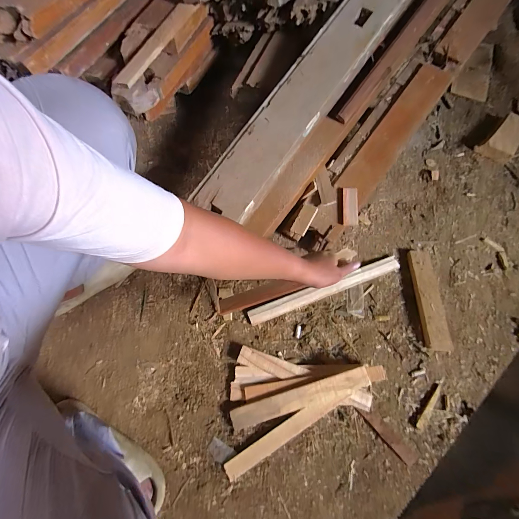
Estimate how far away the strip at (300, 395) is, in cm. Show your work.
Endpoints: (231, 421), (368, 376)
Actual span ≈ 30.2 cm
Span in pixels = √((368 - 231)² + (421 - 376)²) = 144 px
Focal length ≈ 270 px
Distance from the camera = focal length · actual span / span in pixels = 270 · 30.2 / 144 = 56.6 cm
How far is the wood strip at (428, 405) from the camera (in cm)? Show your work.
Endpoints: (440, 383), (418, 430)
Actual span ≈ 11.2 cm
Span in pixels = √((440 - 418)² + (430 - 383)²) = 52 px
Distance from the camera = focal length · actual span / span in pixels = 270 · 11.2 / 52 = 58.2 cm
